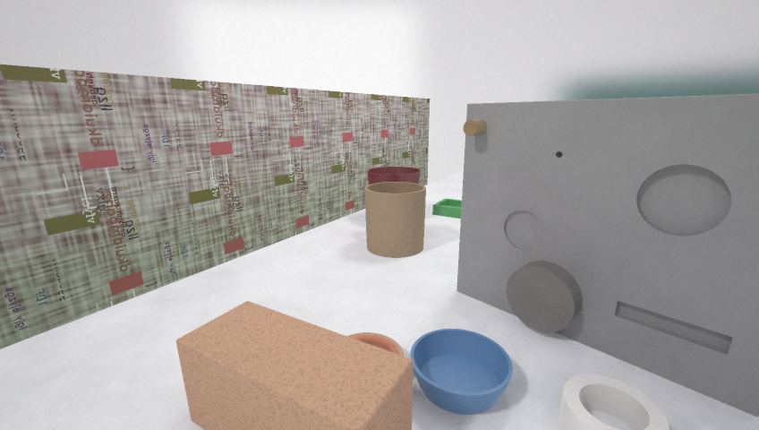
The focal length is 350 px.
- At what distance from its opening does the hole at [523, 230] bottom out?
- Approximately 0.3 cm
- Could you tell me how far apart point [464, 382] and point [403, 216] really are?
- Approximately 22.4 cm
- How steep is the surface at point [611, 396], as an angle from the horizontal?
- Approximately 90°
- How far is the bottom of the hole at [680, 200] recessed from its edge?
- Approximately 0.7 cm
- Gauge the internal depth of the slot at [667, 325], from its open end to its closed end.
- Approximately 0.5 cm
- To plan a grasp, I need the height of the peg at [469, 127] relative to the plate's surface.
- Approximately 1.6 cm
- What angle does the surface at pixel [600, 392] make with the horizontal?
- Approximately 90°
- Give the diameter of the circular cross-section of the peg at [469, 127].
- Approximately 1.3 cm
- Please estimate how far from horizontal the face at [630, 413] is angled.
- Approximately 90°
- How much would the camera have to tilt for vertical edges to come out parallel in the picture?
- Approximately 16°
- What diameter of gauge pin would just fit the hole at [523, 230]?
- Approximately 3.4 cm
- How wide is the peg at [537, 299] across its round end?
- Approximately 5.3 cm
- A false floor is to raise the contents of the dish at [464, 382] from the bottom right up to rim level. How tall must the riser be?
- Approximately 1.6 cm
